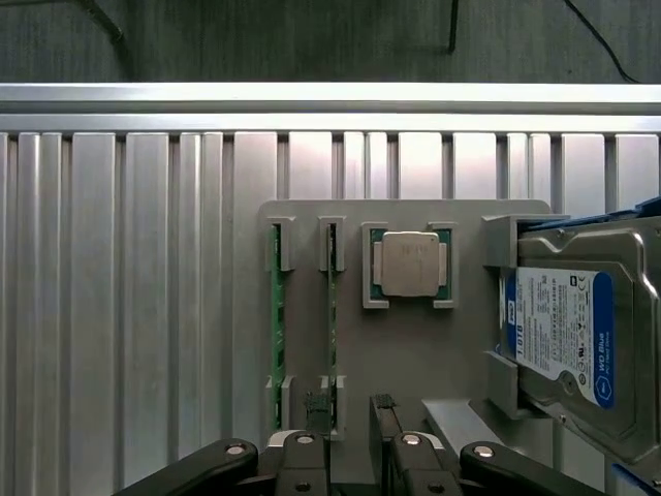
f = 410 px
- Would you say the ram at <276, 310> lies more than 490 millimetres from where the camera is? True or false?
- false
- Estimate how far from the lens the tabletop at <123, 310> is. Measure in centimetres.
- The tabletop at <123, 310> sits about 29.3 centimetres away.
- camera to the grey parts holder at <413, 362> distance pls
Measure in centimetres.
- It's roughly 28.5 centimetres from the lens.
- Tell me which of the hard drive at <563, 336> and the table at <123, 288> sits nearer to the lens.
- Should be the hard drive.
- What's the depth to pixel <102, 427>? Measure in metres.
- 0.291 metres or so.
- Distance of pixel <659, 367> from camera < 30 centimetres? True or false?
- true
